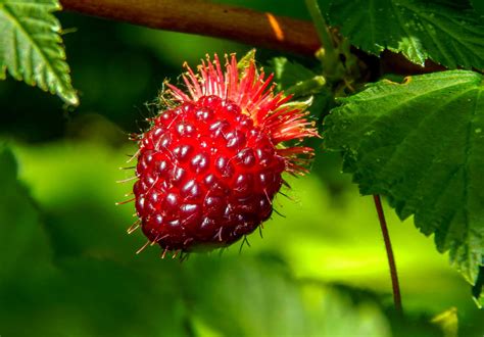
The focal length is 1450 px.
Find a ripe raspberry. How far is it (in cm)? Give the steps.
Pixel: (216, 157)
Edge pixels: (159, 243), (270, 76)
Size in pixels = sqrt((270 - 159)^2 + (243 - 76)^2) = 201 px
Real size: about 2.4 cm
Depth = focal length * real size / size in pixels = 1450 * 2.4 / 201 = 17.3 cm
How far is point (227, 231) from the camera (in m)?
0.172
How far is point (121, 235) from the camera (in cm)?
21.6
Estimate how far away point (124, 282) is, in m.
0.148
